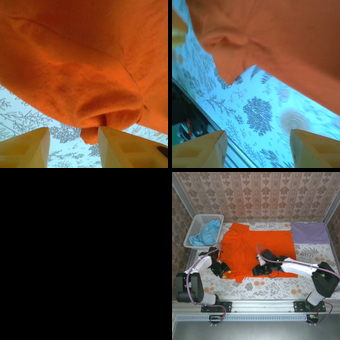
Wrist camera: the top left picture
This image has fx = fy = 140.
How far is the orange t-shirt located at <81, 59> beyond where the jaws currently end, along the gripper axis (m)? A rough figure will do.
Answer:
Approximately 0.02m.
What planar move lines the claw up with the orange t-shirt located at <81, 59>, no forward motion (m)? A rough figure will do.
Answer:
0.00m right, then 0.04m up.
